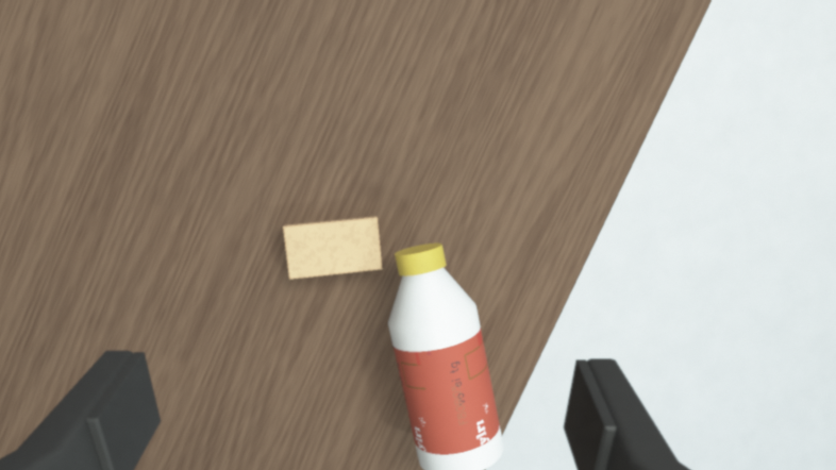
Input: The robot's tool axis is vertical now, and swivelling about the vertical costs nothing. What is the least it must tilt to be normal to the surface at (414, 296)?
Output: 43°.
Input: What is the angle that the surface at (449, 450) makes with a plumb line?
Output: 70°.
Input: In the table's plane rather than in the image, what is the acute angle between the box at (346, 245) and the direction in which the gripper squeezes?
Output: 6°.
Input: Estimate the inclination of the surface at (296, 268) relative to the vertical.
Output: 90°.
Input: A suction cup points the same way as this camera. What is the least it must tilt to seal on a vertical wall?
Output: 80°.
